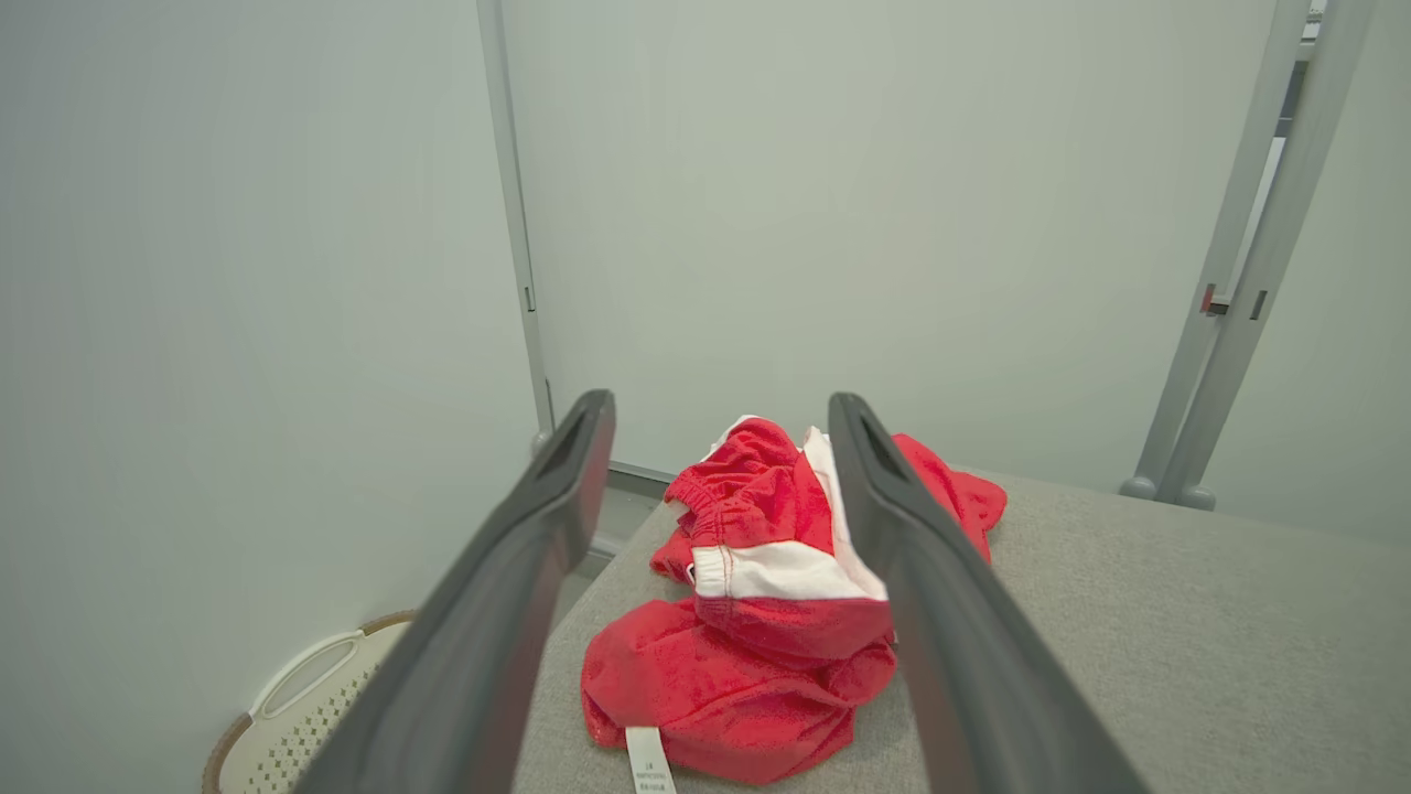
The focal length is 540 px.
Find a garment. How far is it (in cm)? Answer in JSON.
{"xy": [746, 665], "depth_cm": 24.1}
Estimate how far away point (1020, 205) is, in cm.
63.3
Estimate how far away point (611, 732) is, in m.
0.250
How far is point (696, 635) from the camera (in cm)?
25.4
